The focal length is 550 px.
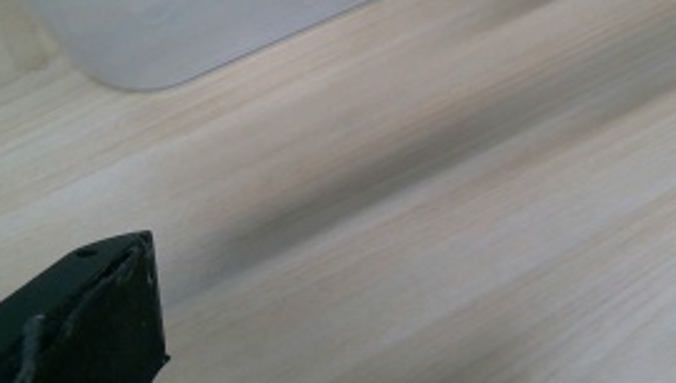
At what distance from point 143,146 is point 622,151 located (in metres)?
0.14

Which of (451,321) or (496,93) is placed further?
(496,93)

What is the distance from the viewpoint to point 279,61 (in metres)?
0.17

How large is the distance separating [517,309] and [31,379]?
0.12 m

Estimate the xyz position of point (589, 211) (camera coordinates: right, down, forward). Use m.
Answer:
(0.072, 0.006, 0.150)

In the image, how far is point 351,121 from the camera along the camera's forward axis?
0.16 meters

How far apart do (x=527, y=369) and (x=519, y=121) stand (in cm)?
7.1

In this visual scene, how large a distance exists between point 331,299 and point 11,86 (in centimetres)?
11.5

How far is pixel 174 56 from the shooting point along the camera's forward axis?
171 mm

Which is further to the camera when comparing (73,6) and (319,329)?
(73,6)

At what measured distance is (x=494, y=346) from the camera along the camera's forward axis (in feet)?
0.46

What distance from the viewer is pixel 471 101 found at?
16.3 cm

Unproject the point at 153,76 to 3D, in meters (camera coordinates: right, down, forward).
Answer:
(-0.055, -0.034, 0.169)

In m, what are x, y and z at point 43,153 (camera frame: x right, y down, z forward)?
(-0.084, -0.010, 0.162)

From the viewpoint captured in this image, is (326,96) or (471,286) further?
(326,96)

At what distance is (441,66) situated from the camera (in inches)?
6.57

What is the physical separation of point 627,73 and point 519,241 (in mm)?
66

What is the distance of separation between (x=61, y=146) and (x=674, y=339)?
7.06 inches

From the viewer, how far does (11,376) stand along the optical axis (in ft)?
0.20

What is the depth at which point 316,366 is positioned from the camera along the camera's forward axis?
0.14m

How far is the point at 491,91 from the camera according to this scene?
0.16m
